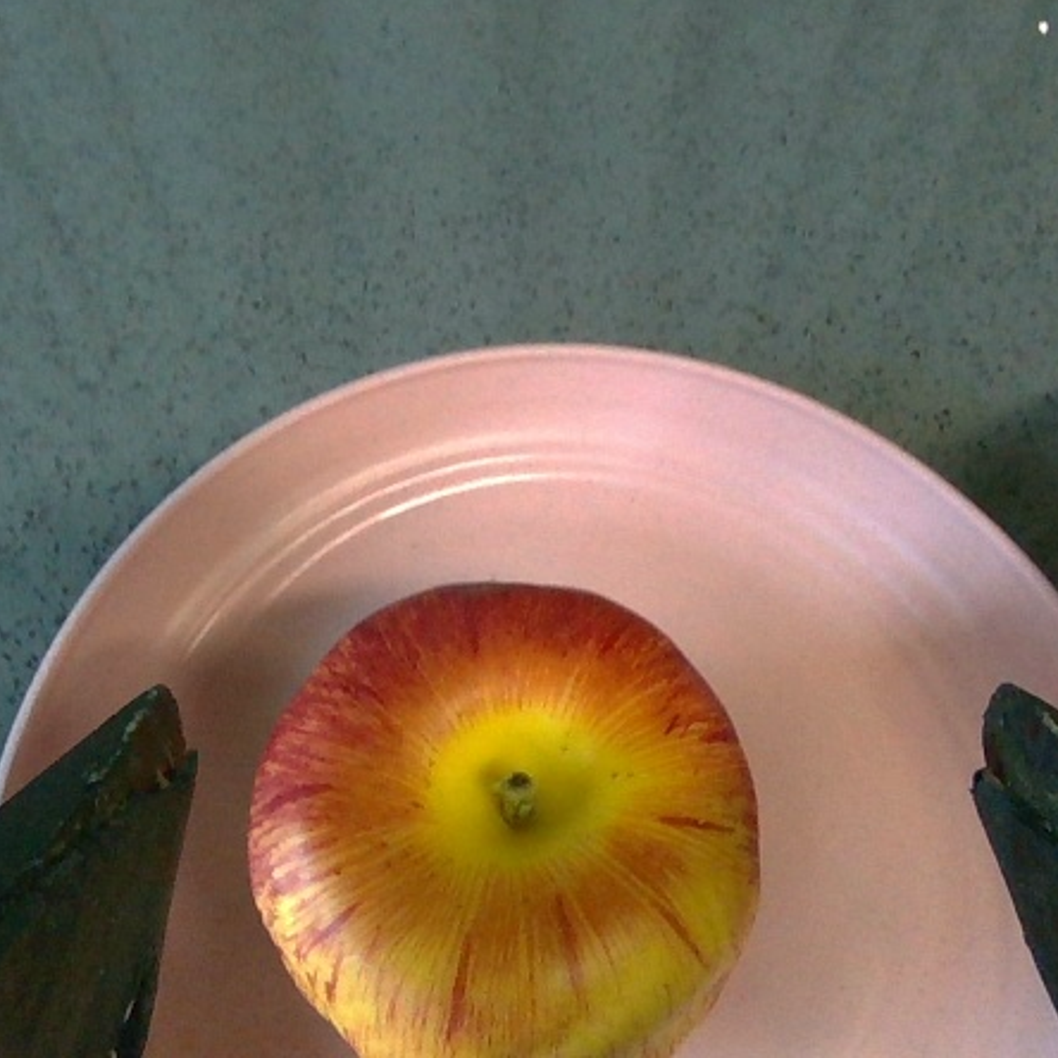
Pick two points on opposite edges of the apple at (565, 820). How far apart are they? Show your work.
Actual size ≈ 6.6 cm
Endpoints: (251, 820), (756, 820)
Apparent size = 756 - 251 = 505 px
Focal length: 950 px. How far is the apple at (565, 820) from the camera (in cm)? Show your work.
Distance = focal length · actual size / apparent size = 950 · 6.6 / 505 = 12.4 cm
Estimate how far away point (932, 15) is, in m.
0.352
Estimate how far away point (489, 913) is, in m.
0.110
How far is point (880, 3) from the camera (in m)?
0.357
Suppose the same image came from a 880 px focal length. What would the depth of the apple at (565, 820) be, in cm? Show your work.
Distance = focal length · actual size / apparent size = 880 · 6.6 / 505 = 11.5 cm
